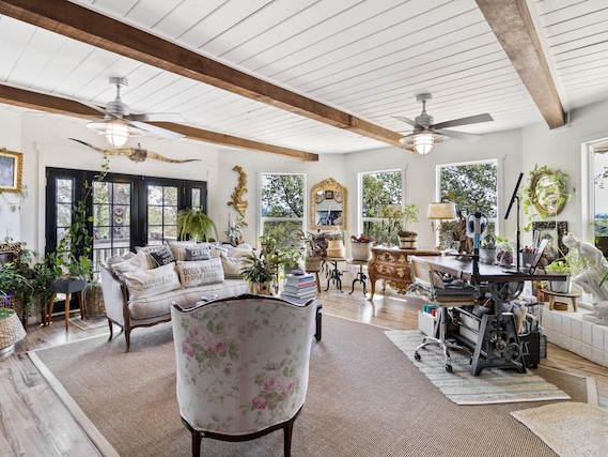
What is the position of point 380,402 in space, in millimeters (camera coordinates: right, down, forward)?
(527, 1191, 2395)

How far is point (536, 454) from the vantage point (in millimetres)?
1860

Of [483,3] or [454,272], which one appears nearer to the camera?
[483,3]

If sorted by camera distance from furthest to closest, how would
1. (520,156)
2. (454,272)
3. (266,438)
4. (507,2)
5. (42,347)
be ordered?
(520,156) → (42,347) → (454,272) → (266,438) → (507,2)

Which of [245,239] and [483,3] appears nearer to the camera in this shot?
[483,3]

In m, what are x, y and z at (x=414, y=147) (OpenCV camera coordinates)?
(1.15, -0.84, 3.64)

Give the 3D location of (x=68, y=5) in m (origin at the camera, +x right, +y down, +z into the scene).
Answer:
(-1.26, -1.19, 1.91)

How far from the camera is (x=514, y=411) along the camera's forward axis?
2.26 m

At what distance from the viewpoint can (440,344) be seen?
3100 mm

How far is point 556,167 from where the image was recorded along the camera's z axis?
161 inches

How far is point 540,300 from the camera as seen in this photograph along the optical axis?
12.3ft

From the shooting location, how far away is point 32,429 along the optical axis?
212 centimetres

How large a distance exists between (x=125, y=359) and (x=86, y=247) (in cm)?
215

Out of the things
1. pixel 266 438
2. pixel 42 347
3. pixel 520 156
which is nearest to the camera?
pixel 266 438

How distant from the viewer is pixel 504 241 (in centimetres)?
443

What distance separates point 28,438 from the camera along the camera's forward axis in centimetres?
205

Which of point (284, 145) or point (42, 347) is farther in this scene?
point (284, 145)

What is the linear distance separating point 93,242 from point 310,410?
4.02m

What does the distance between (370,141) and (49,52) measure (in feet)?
13.6

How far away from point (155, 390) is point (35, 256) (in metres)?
2.92

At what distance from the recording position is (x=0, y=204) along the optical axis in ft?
13.1

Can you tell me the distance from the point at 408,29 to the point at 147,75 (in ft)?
7.02

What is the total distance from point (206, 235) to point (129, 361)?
2.78 metres
